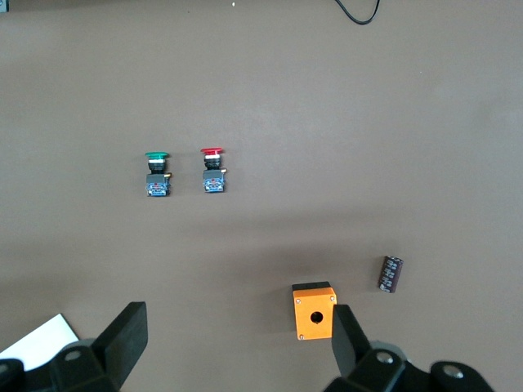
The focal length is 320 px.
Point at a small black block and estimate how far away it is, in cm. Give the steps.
Pixel: (391, 273)
Edges: (385, 291), (394, 257)
Size in pixels = √((394 - 385)² + (291 - 257)²) = 35 px
Physical size ≈ 6.7 cm
Distance = focal length × physical size / size in pixels = 320 × 6.7 / 35 = 61.3 cm
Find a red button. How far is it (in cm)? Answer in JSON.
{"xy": [214, 171], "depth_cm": 55.6}
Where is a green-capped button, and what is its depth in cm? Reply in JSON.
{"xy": [155, 171], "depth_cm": 56.3}
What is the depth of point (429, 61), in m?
0.56
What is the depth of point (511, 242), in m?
0.59
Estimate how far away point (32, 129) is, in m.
0.58
